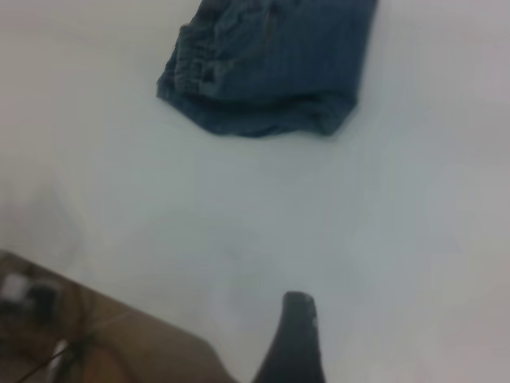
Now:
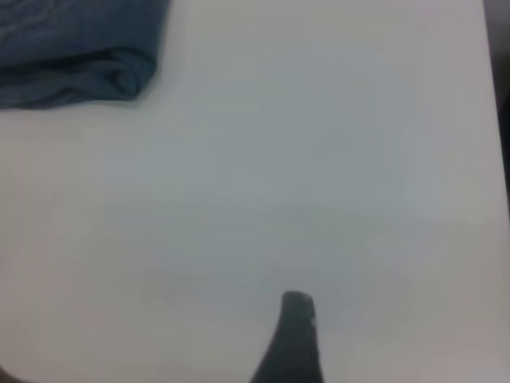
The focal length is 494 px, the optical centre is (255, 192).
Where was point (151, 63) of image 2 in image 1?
[350, 102]
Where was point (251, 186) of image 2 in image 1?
[436, 244]
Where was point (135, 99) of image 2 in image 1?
[333, 134]
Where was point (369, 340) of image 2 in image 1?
out of view
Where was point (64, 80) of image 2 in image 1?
[274, 117]
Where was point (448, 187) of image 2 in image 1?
out of view
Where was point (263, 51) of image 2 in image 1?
[467, 87]
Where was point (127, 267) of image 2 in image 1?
[320, 304]
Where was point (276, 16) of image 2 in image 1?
[488, 41]
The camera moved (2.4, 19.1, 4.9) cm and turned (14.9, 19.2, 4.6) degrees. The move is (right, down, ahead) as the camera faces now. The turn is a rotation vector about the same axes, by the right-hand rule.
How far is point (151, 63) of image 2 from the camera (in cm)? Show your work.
In image 1: (350, 102)
Lens distortion: small
Without the rotation = (350, 102) rotated by (-14.9, -19.2, -4.6) degrees = (180, 232)
Parallax in y = 232 - 63 = 169 px
Pixels from centre = 232 - 192 = 40 px
Depth = (focal length * move down - pixels from centre * move ahead) / parallax = (494 * 19.1 - 40 * 4.9) / 169 = (9435.4 - 196) / 169 = 9239.4 / 169 = 54.7 cm
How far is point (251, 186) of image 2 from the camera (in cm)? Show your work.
In image 1: (436, 244)
Lens distortion: small
Without the rotation = (436, 244) rotated by (-14.9, -19.2, -4.6) degrees = (276, 365)
Parallax in y = 365 - 186 = 179 px
Pixels from centre = 365 - 192 = 173 px
Depth = (focal length * move down - pixels from centre * move ahead) / parallax = (494 * 19.1 - 173 * 4.9) / 179 = (9435.4 - 847.7) / 179 = 8587.7 / 179 = 48.0 cm
